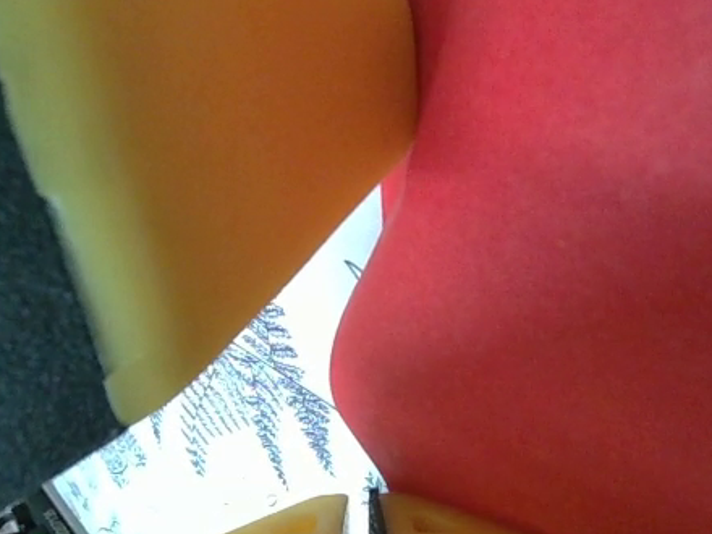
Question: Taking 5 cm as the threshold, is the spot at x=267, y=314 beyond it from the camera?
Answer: yes

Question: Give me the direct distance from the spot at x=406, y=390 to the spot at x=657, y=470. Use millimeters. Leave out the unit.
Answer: 31

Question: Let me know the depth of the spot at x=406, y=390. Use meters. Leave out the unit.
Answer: 0.079

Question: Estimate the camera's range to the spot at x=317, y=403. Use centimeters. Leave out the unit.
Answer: 10.1

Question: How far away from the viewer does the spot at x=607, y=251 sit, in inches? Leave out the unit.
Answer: 2.1

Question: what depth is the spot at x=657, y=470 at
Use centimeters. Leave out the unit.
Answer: 5.8

